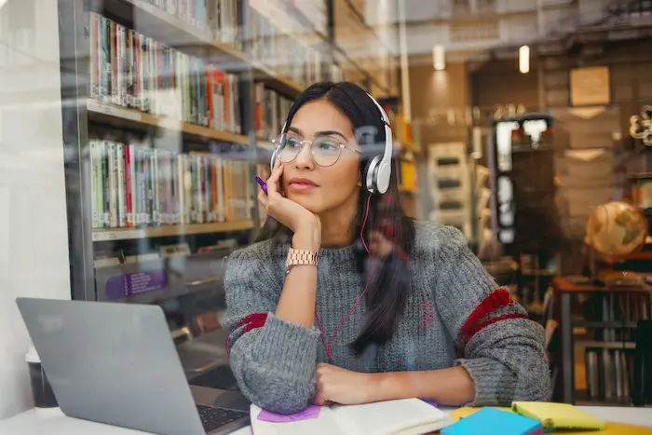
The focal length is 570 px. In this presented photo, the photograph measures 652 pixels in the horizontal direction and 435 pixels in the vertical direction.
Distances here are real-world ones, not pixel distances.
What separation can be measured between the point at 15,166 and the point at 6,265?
23 centimetres

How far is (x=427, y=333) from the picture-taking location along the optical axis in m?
1.21

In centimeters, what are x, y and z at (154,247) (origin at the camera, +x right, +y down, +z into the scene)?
(-53, 9, 176)

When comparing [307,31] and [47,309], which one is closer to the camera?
[47,309]

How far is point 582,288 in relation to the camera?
139 cm

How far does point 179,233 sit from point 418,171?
32.3 inches

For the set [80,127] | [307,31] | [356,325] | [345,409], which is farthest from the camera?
[307,31]

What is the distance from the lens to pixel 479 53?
5.03 feet

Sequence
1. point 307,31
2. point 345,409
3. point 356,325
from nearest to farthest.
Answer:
point 345,409 < point 356,325 < point 307,31

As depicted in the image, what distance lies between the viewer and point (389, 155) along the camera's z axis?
1238 mm

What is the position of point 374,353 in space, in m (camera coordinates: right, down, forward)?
(0.10, 0.28, 1.20)

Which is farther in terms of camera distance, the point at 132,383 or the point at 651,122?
the point at 651,122

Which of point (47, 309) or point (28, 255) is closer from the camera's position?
point (47, 309)

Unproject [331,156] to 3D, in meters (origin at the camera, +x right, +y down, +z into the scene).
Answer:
(0.01, -0.13, 1.17)

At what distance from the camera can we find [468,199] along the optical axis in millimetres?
1396

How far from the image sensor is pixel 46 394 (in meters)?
1.20

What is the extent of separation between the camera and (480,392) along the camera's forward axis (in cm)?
100

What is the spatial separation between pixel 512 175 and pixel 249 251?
0.65 metres

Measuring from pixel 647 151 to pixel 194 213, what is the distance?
1269 mm

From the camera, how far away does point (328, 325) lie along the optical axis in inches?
47.9

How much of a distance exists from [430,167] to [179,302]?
919mm

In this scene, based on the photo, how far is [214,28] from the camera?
180 cm

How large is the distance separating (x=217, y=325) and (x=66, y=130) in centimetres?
75
